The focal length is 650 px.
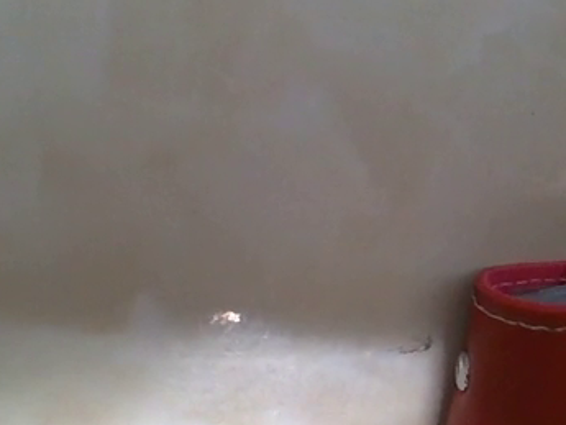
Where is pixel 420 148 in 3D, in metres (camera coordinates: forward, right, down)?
(0.090, 0.019, -0.009)

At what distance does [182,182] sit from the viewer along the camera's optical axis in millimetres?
81

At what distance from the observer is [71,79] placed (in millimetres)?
72

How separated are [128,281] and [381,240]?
0.036 m

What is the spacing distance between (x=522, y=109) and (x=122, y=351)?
0.066 metres

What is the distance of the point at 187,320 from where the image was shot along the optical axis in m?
0.088

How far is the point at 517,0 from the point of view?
0.287 ft

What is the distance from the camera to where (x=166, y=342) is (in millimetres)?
88

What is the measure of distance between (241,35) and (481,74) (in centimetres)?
3.4

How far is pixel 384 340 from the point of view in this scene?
101 mm

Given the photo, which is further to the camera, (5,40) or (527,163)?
(527,163)

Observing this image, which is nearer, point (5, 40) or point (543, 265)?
point (5, 40)

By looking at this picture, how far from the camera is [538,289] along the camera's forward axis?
0.325 ft

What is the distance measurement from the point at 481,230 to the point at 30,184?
65 millimetres

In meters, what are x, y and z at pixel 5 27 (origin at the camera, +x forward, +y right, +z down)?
(0.069, -0.029, -0.019)

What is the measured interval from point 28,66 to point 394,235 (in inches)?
2.09

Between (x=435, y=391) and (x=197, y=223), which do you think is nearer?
(x=197, y=223)

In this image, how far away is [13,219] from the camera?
75 millimetres

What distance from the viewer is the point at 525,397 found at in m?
0.093

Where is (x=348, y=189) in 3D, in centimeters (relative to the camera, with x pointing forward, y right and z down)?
(8.9, 0.9, -0.3)

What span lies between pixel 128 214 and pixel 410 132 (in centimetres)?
3.9
